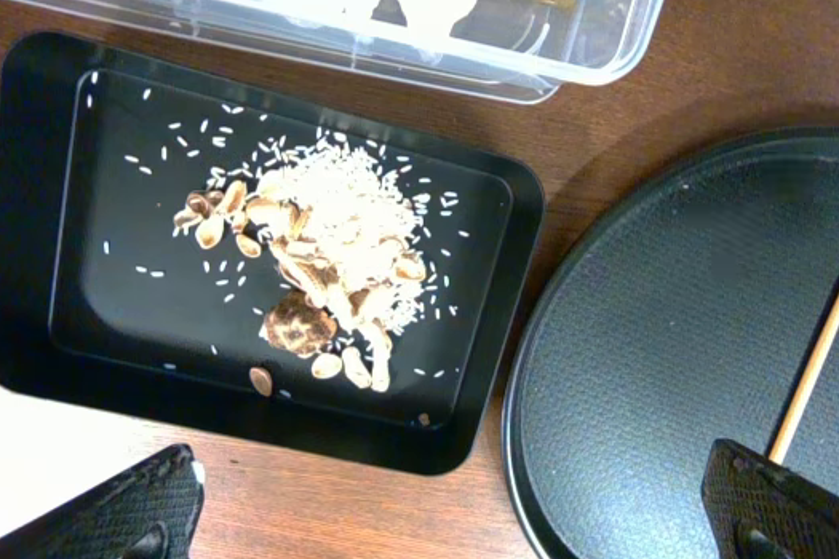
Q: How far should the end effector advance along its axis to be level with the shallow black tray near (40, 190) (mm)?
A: 204 mm
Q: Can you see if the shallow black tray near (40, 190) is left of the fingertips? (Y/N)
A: Y
